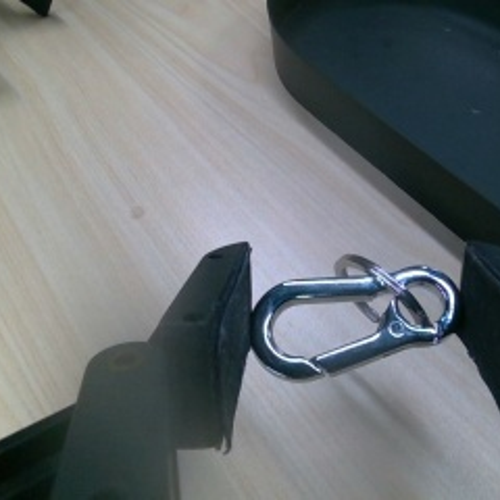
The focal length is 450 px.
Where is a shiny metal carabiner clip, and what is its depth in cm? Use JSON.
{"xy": [398, 336], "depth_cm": 8.9}
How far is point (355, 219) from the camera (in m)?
0.18
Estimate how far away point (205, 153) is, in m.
0.21
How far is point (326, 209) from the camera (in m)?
0.19
